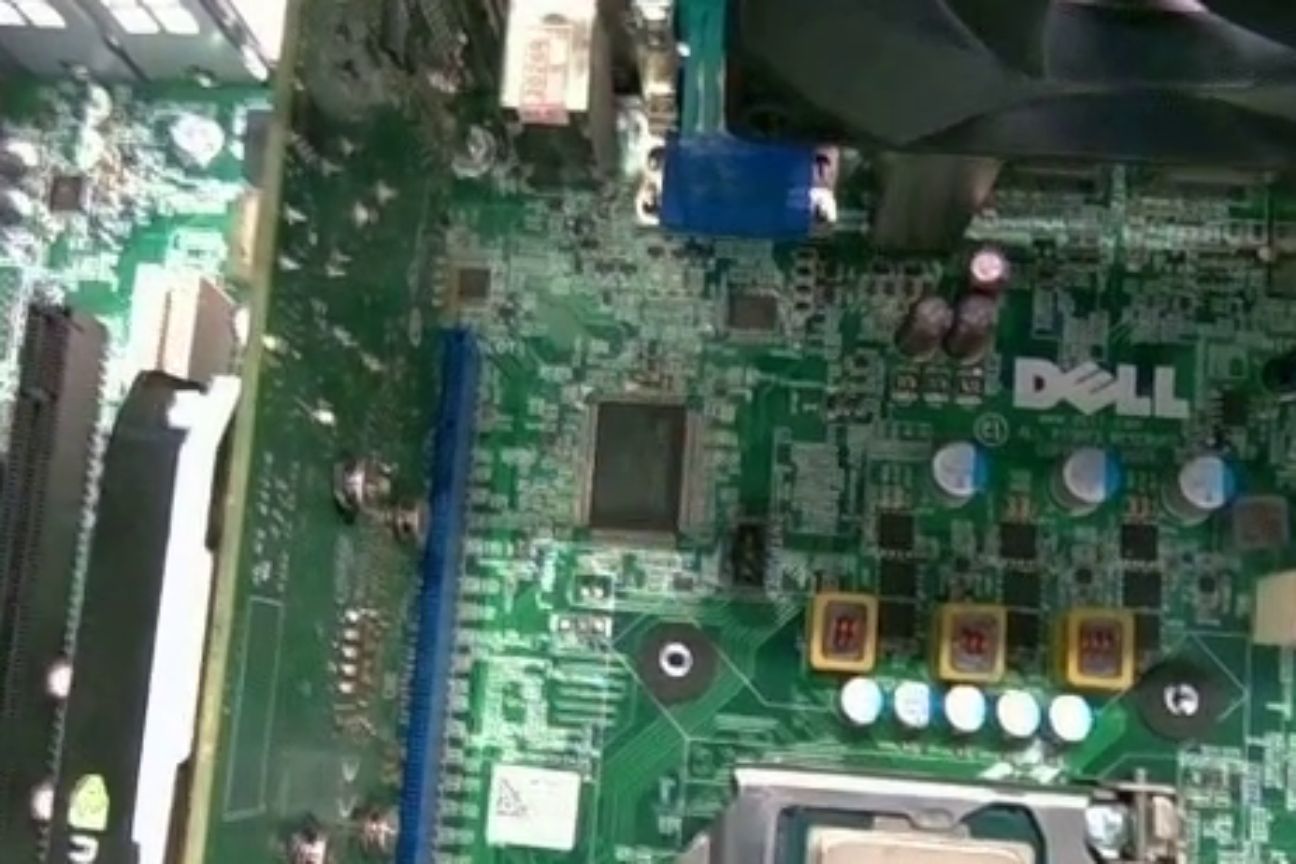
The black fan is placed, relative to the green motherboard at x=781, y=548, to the right in this shot.
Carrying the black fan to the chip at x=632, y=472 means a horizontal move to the left in the frame.
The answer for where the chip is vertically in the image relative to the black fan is down.
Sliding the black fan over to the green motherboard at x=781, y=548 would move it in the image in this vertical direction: down.
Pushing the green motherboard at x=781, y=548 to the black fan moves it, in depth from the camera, closer
